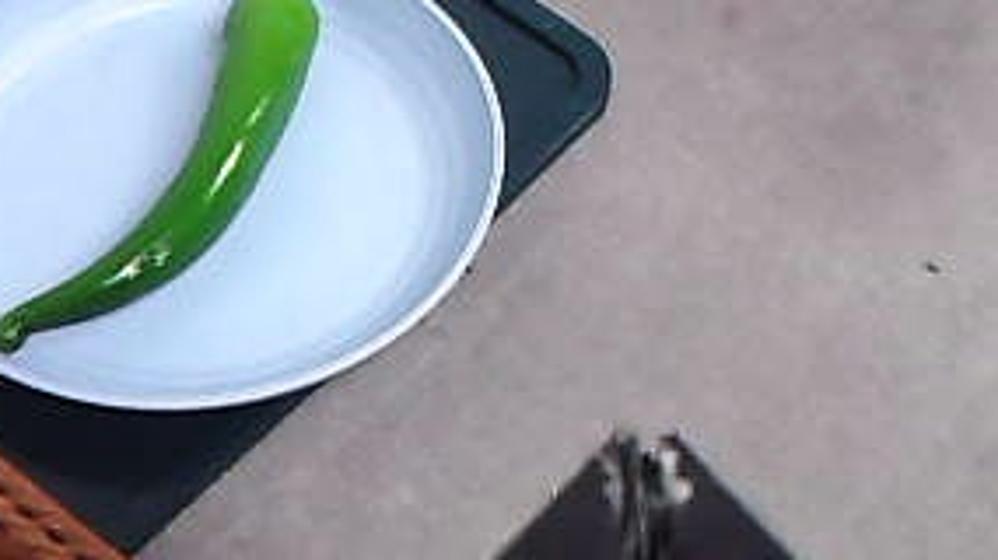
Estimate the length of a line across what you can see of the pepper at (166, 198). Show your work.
Real span ~ 14.4 cm
Edge pixels: (74, 324), (313, 0)
Span in pixels = sqrt((313 - 74)**2 + (324 - 0)**2) = 403 px
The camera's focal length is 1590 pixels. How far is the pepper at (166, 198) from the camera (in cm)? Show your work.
Distance = focal length * real span / span in pixels = 1590 * 14.4 / 403 = 56.8 cm
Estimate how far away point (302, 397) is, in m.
0.503
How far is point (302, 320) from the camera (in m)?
0.517
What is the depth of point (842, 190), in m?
0.582
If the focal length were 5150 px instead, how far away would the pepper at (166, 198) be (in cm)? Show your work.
Distance = focal length * real span / span in pixels = 5150 * 14.4 / 403 = 184.0 cm
